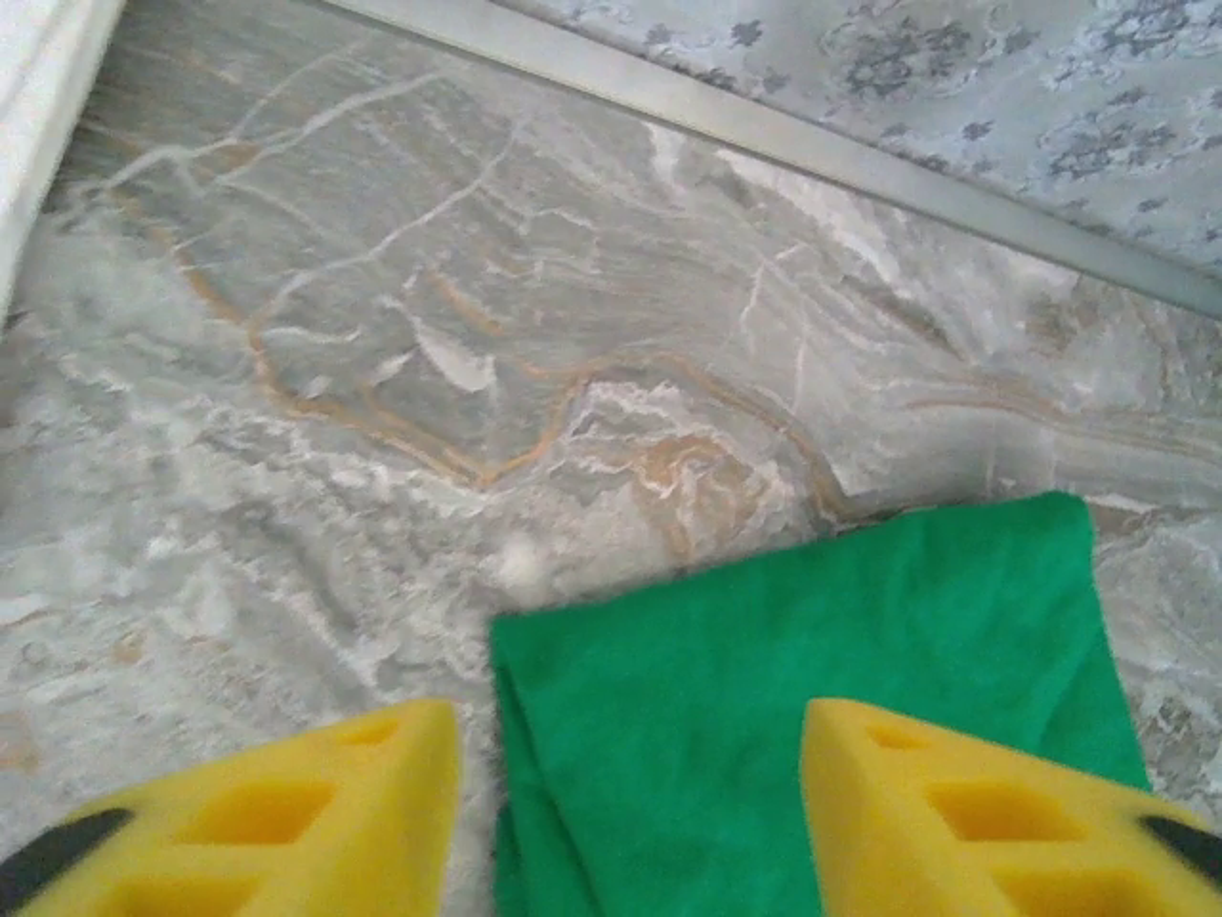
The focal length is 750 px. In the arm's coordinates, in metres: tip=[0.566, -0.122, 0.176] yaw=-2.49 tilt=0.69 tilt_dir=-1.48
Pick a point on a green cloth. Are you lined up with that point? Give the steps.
Green cloth: at (652, 702)
Where the gripper would land, going straight down: (434, 631)
Gap right in the image ≈ 0.065 m
Gap up in the image ≈ -0.023 m
Image right, in the arm's axes = (cos(yaw), sin(yaw)) = (cos(-2.49), sin(-2.49)) = (-0.795, -0.606)
Image up, in the arm's axes = (-sin(yaw), cos(yaw)) = (0.606, -0.795)
Move = gap right × image right + gap up × image up = 0.065 × (-0.795, -0.606) + (-0.023) × (0.606, -0.795) = (-0.066, -0.021) m
Target = tip + move = (0.566, -0.122) + (-0.066, -0.021) = (0.500, -0.143) m
Distance to move = √((-0.066)² + (-0.021)²) = 0.069 m
Lined up (within 0.02 m)? 0.069 ≥ 0.02, so no
